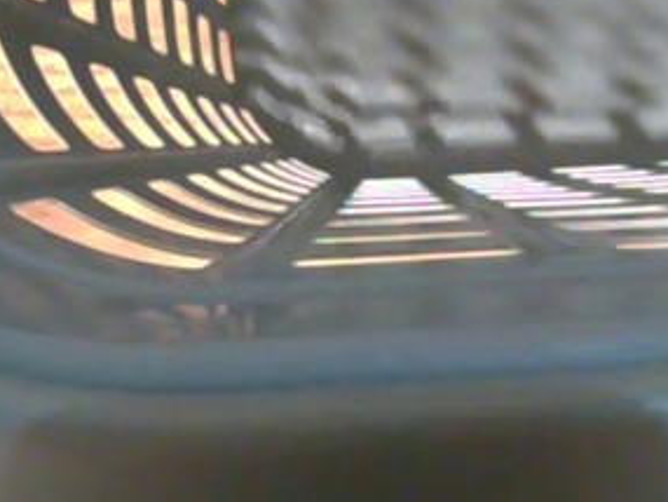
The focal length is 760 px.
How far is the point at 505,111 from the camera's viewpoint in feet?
0.974

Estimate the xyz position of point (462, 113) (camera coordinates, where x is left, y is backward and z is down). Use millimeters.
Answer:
(-49, -298, -53)

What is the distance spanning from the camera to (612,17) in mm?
294

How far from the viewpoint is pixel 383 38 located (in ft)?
0.977

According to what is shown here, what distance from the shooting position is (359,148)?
300 millimetres

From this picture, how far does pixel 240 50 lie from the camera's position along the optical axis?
30.1cm

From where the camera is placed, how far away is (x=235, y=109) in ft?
0.990

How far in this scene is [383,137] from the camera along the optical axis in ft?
0.984

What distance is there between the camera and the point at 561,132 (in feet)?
0.972

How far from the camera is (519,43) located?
296mm
